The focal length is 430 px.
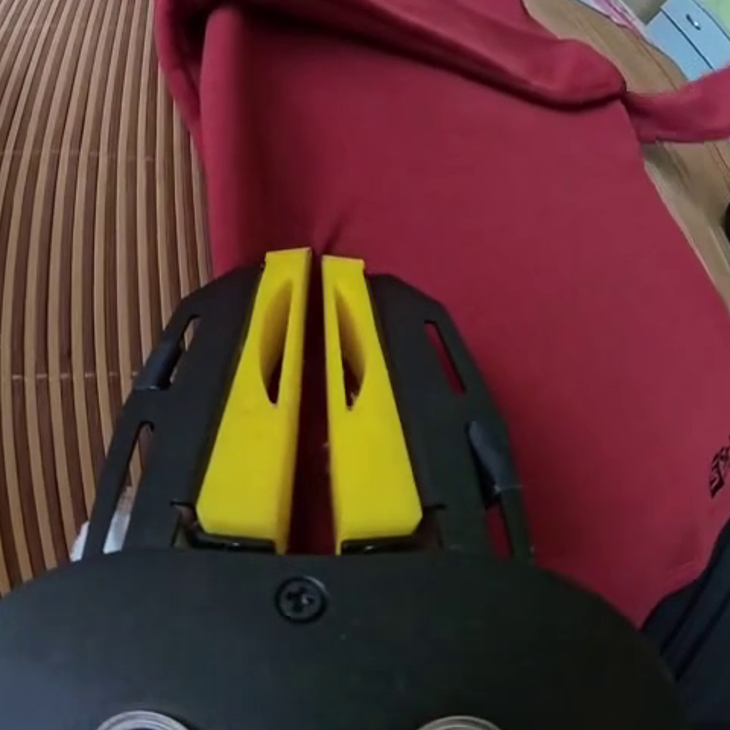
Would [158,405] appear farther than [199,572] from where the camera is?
Yes

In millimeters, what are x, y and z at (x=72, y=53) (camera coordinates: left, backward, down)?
(131, -125, -132)

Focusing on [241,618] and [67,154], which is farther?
[67,154]

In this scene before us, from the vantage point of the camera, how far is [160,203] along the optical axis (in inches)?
5.25

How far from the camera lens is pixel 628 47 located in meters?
0.646

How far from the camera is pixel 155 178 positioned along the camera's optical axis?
135 millimetres

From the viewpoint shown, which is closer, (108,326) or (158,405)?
(158,405)

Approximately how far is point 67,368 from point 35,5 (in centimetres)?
19.6

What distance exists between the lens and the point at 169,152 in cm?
13.9

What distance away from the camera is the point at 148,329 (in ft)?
0.401

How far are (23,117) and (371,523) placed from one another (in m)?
0.182

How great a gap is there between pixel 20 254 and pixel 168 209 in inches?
2.14

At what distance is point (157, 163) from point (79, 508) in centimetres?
12.3

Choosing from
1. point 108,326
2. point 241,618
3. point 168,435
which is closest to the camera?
point 241,618

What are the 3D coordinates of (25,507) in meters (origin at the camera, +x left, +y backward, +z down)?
(0.089, -0.091, 0.044)

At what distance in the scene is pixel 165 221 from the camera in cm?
13.2

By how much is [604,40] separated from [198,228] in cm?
86.2

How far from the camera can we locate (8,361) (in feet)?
0.319

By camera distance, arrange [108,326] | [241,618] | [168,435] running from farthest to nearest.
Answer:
[108,326] > [168,435] > [241,618]

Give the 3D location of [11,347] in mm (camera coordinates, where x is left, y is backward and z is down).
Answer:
(102, -99, 1)

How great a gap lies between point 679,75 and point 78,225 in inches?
53.94

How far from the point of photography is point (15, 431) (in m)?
0.095

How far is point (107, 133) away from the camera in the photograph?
0.128 m
